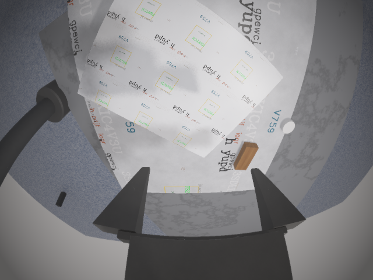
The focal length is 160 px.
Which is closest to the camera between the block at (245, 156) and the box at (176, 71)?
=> The box
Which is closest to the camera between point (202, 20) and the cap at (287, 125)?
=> Point (202, 20)
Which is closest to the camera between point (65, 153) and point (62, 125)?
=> Point (62, 125)
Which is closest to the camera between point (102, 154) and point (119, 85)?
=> Point (119, 85)
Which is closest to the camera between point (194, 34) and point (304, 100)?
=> Point (194, 34)
